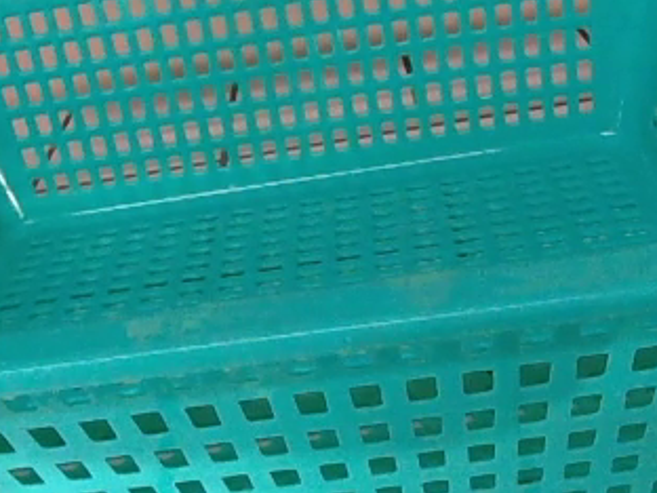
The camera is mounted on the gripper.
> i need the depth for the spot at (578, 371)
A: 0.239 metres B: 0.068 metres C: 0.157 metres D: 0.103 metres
C
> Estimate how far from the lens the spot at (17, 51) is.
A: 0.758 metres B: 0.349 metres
B
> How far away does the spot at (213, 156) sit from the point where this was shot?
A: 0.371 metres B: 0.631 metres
A
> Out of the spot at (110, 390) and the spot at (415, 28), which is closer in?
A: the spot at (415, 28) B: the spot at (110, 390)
B
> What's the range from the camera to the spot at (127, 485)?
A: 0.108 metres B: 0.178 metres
B
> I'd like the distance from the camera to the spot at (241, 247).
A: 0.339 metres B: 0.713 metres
A
